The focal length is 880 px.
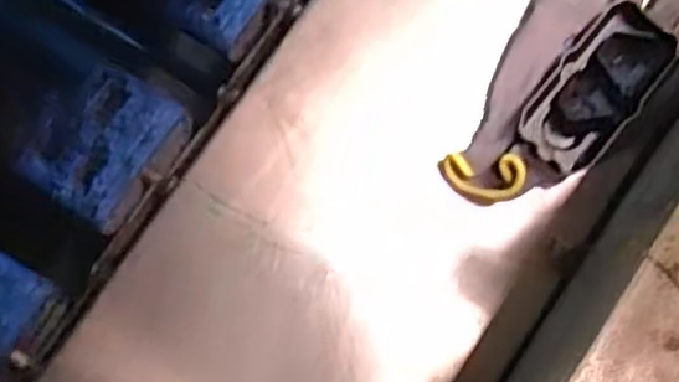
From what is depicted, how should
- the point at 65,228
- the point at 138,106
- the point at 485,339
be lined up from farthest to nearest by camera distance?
the point at 65,228 > the point at 138,106 > the point at 485,339

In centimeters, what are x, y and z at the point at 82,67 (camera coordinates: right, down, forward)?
(-16.6, -8.0, 60.1)

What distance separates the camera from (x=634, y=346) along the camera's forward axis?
36.9cm

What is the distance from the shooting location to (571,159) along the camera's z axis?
52.8 cm

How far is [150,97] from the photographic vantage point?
588mm

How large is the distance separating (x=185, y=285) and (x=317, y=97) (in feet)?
0.462

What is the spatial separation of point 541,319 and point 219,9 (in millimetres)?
288

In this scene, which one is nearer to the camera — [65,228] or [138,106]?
[138,106]

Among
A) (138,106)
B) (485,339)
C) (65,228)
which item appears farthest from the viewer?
(65,228)

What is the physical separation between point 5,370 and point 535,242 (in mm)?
339

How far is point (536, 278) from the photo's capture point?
0.528 metres

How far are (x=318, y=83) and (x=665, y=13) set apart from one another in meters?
0.223

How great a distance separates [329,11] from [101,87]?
15.6 centimetres

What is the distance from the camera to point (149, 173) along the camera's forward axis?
1.903ft

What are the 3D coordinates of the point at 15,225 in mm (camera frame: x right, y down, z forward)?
(-253, 28, 722)

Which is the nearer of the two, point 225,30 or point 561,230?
point 561,230

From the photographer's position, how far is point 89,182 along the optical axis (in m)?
0.579

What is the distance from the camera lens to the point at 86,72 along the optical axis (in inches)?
23.39

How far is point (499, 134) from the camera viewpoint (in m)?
0.532

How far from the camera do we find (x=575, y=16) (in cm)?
53.7

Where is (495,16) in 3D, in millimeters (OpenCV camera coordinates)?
(103, -114, 574)

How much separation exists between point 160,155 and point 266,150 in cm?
7.7

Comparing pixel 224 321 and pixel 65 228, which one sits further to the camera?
pixel 65 228
